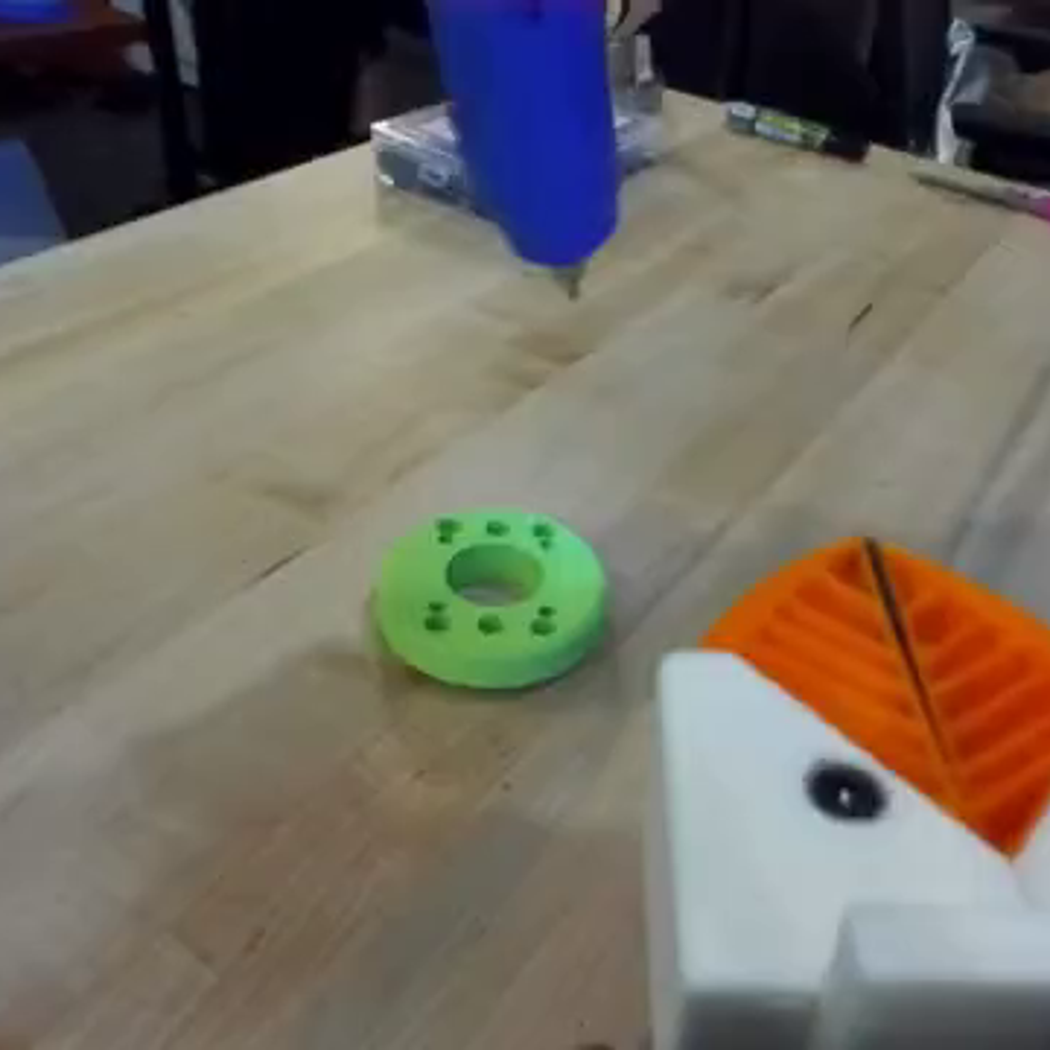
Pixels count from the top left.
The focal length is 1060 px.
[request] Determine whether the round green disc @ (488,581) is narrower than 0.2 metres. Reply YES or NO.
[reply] YES.
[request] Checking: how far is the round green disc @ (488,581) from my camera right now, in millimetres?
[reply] Roughly 429 millimetres from the viewpoint.
